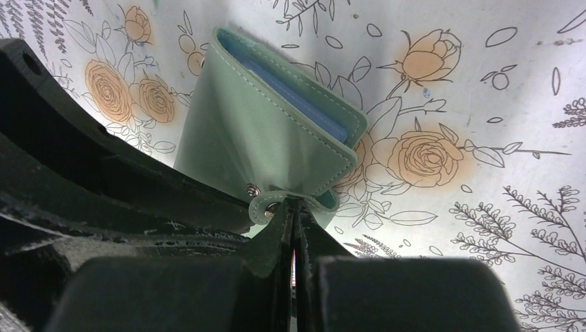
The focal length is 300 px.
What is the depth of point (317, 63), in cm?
12.1
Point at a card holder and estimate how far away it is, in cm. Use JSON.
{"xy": [273, 131], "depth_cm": 12.6}
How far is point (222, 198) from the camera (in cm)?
14.2
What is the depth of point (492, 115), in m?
0.104
